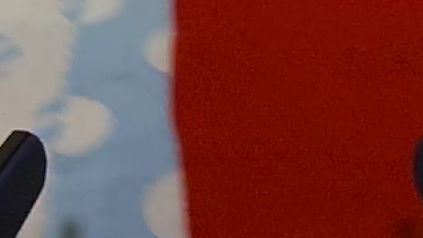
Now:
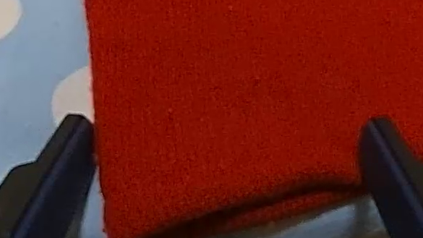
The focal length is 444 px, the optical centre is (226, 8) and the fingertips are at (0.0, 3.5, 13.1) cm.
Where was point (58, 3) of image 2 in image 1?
[144, 112]
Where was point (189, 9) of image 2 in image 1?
[269, 118]
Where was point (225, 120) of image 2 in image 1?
[305, 218]
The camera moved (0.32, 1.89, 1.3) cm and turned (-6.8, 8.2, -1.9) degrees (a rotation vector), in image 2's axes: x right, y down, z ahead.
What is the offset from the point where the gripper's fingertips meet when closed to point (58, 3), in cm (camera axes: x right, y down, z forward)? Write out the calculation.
Same point in image 1: (144, 112)
Lens distortion: large, but it mostly cancels out here
Without the rotation = (144, 112) rotated by (6.8, -8.2, 1.9) degrees = (76, 57)
Shift in y = 57 − 3 = 54 px
Pixels from centre = 57 − 8 = 49 px
Depth = (focal length × move down − pixels from centre × move ahead) / shift = (444 × 1.89 − 49 × 1.3) / 54 = (839.16 − 63.7) / 54 = 775.46 / 54 = 14.4 cm
Right of the camera ≈ -5.8 cm
Down from the camera ≈ -0.2 cm
Offset = (right, down, depth) − fingertips = (-5.8, -0.2, 14.4) − (0.0, 3.5, 13.1) = (-5.8, -3.7, 1.3) cm
Between the fingers? no
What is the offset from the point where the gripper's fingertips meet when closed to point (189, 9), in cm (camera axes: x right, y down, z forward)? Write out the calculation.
Same point in image 1: (269, 118)
Lens distortion: small
Without the rotation = (269, 118) rotated by (6.8, -8.2, 1.9) degrees = (202, 63)
Shift in y = 63 − 9 = 54 px
Pixels from centre = 63 − 8 = 55 px
Depth = (focal length × move down − pixels from centre × move ahead) / shift = (444 × 1.89 − 55 × 1.3) / 54 = (839.16 − 71.5) / 54 = 767.66 / 54 = 14.2 cm
Right of the camera = (x − centre x) × depth / focal length = (189 − 226) × 14.2 / 444 = -1.2 cm
Down from the camera = (y − centre y) × depth / focal length = (9 − 8) × 14.2 / 444 = 0.0 cm
Offset = (right, down, depth) − fingertips = (-1.2, 0.0, 14.2) − (0.0, 3.5, 13.1) = (-1.2, -3.5, 1.1) cm
Between the fingers? no
